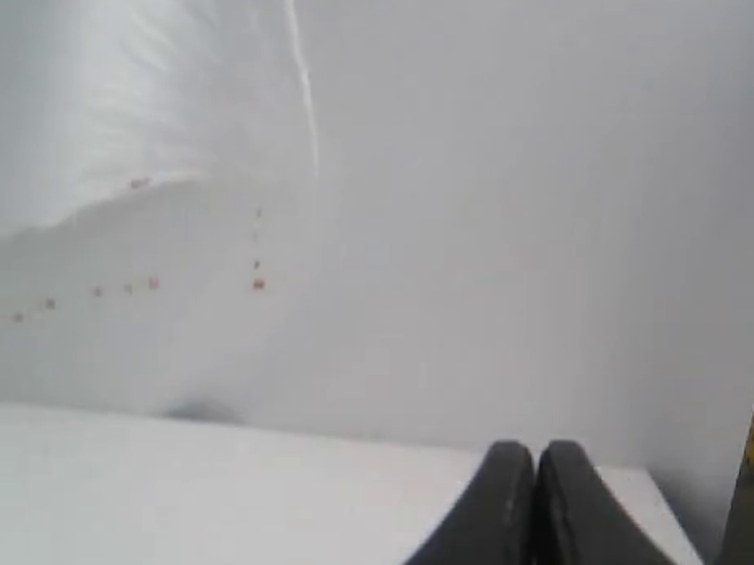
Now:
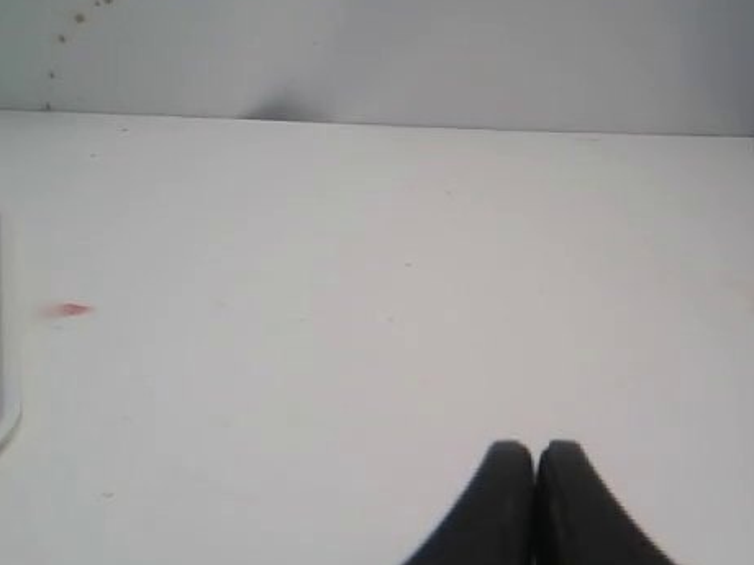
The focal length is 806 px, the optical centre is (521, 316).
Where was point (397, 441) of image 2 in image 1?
out of view
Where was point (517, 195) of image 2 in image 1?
[418, 515]
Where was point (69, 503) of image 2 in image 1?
out of view
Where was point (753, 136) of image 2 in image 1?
[643, 468]
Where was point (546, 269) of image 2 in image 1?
out of view
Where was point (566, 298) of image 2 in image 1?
out of view
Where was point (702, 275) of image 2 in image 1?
out of view
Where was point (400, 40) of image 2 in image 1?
[325, 360]
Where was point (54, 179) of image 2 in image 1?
out of view
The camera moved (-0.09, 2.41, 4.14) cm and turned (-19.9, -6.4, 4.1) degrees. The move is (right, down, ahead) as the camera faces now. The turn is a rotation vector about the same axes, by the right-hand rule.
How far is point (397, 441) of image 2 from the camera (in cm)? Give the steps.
Match in image 1: out of view, so can't triangulate
Depth ≈ 37.8 cm
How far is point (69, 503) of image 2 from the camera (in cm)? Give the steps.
Match in image 1: out of view, so can't triangulate
Depth ≈ 33.8 cm
